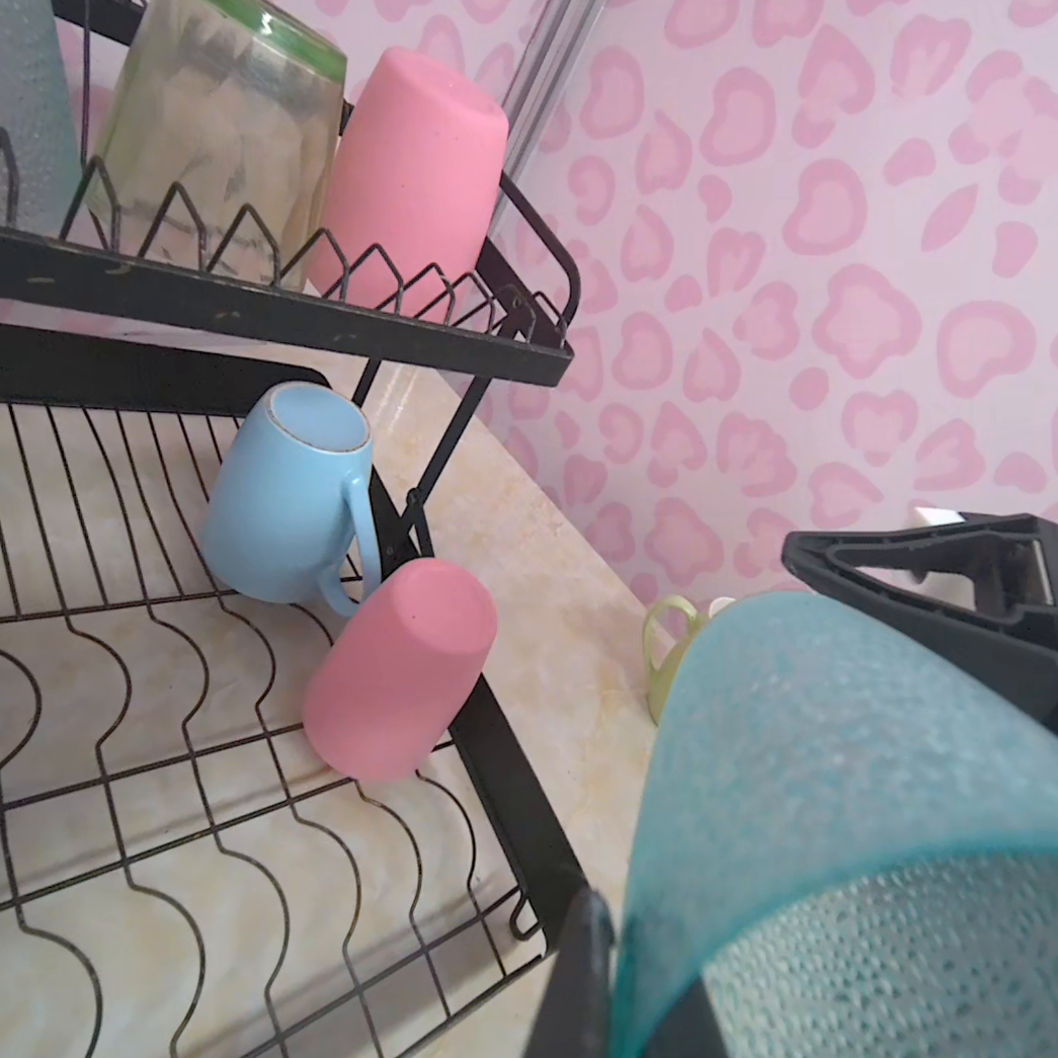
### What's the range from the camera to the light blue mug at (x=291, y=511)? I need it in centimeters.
37.4 cm

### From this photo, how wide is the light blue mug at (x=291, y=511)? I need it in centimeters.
8.4 cm

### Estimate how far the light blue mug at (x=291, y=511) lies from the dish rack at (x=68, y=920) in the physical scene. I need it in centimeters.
19.2 cm

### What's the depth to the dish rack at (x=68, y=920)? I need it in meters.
0.273 m

